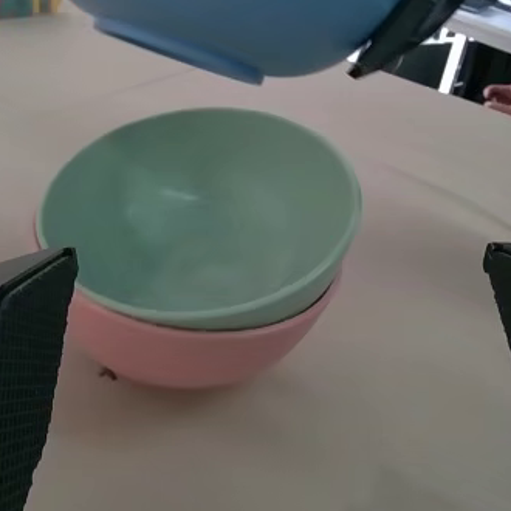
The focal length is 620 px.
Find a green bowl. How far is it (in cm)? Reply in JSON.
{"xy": [198, 219], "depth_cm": 28.7}
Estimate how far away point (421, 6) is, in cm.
19.3
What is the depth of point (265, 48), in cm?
18.7
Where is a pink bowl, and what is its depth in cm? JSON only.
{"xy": [192, 347], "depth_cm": 20.6}
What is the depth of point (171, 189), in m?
0.287
